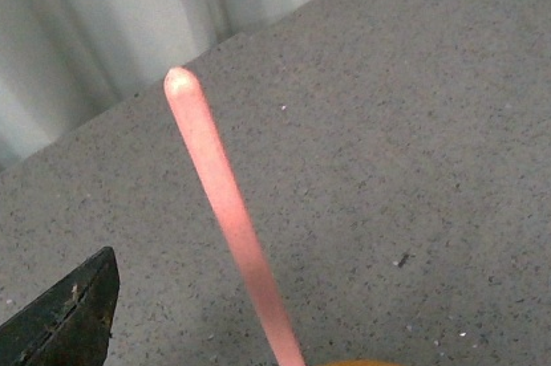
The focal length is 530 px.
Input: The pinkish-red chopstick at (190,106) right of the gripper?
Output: No.
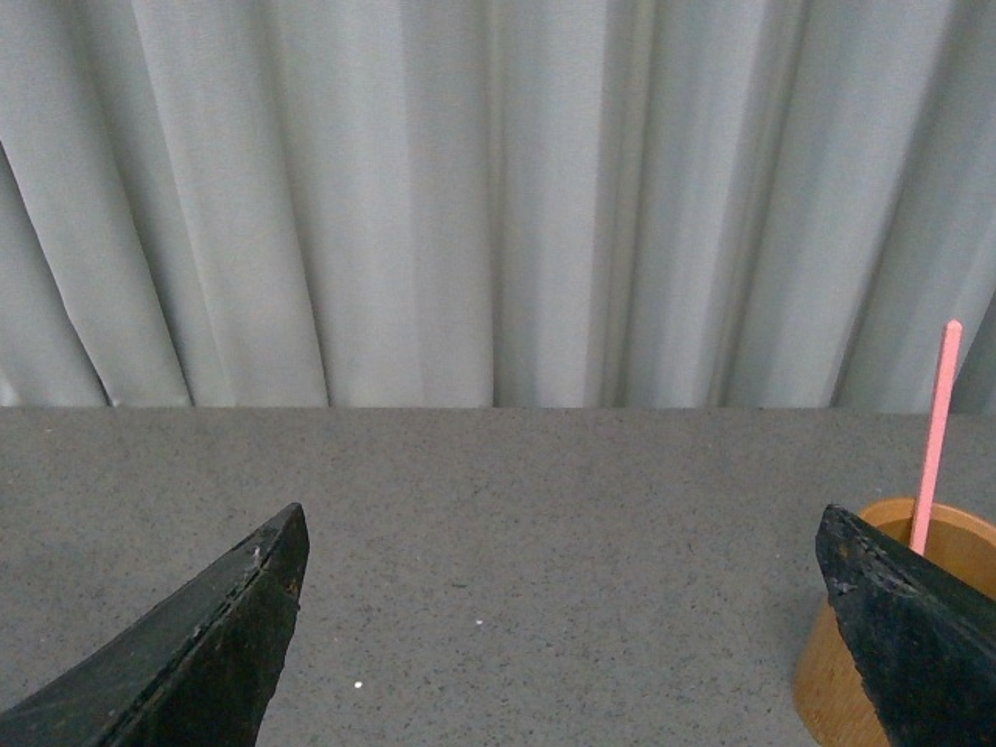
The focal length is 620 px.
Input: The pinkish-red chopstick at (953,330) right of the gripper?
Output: Yes.
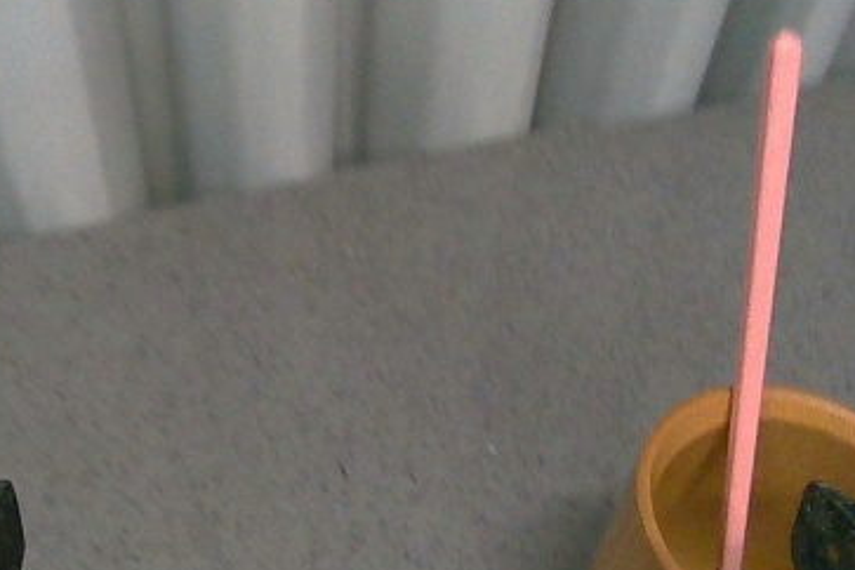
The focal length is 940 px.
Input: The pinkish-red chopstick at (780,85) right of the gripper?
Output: Yes.
